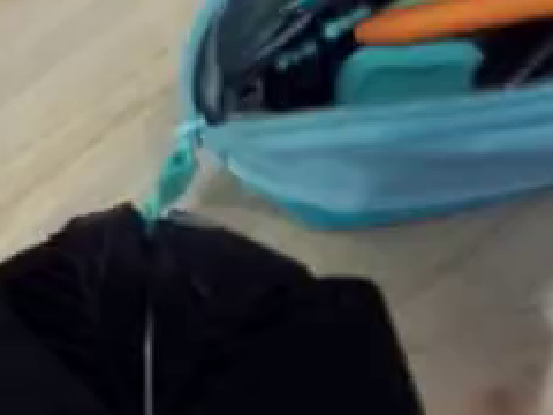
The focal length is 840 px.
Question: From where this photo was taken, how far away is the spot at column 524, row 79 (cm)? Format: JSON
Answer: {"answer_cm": 23.6}

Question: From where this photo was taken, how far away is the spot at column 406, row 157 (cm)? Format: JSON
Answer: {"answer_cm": 21.8}

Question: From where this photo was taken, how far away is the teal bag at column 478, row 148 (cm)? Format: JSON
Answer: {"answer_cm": 20.8}

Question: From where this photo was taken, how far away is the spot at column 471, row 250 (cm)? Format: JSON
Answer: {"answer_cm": 27.1}

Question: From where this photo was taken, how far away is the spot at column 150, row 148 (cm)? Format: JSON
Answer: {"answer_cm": 29.2}

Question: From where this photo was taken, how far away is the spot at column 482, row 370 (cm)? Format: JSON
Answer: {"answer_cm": 26.9}

